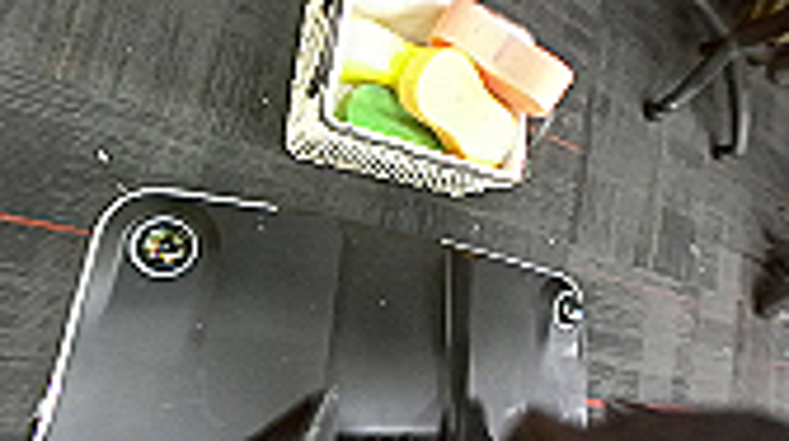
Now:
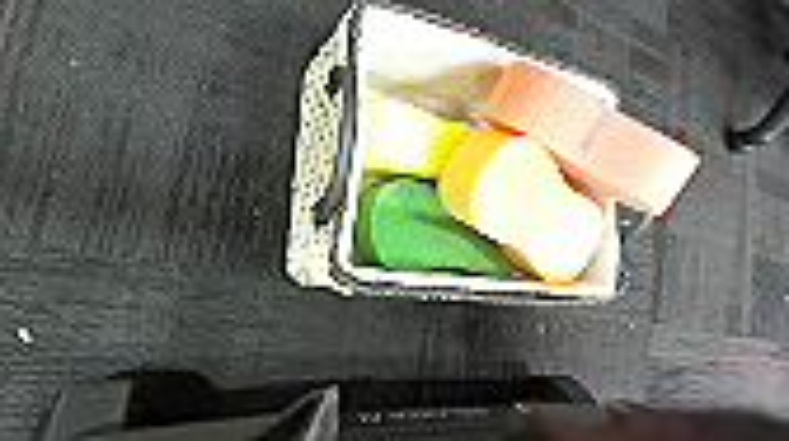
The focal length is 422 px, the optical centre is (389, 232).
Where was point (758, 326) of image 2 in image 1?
[663, 264]
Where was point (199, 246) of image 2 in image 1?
[223, 118]
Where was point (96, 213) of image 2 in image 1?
[154, 82]
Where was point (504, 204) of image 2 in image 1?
[440, 96]
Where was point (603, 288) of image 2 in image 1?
[512, 173]
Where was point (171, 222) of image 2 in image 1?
[204, 98]
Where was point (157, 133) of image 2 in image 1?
[199, 32]
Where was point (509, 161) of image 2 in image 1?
[444, 64]
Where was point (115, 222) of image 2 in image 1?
[166, 90]
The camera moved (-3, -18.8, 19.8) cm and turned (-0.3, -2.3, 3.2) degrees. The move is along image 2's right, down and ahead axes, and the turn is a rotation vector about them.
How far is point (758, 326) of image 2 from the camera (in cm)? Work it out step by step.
Same point in image 1: (663, 264)
Lens distortion: small
Corrected for the turn = (663, 264) rotated by (0.3, 2.3, -3.2) degrees = (689, 246)
Disparity in y = 246 - 326 = -80 px
Pixels from centre = 246 - 232 = 14 px
Depth = (focal length × move down - pixels from centre × move ahead) / disparity = (422 × (-18.8) - 14 × 19.8) / (-80) = (-7933.6 - 277.2) / (-80) = -8210.8 / (-80) = 102.6 cm
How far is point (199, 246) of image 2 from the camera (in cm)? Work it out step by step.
Same point in image 1: (223, 118)
Lens distortion: small
Corrected for the turn = (223, 118) rotated by (0.3, 2.3, -3.2) degrees = (236, 126)
Disparity in y = 126 - 246 = -120 px
Pixels from centre = 126 - 232 = -106 px
Depth = (focal length × move down - pixels from centre × move ahead) / disparity = (422 × (-18.8) - (-106) × 19.8) / (-120) = (-7933.6 - (-2098.8)) / (-120) = -5834.8 / (-120) = 48.6 cm
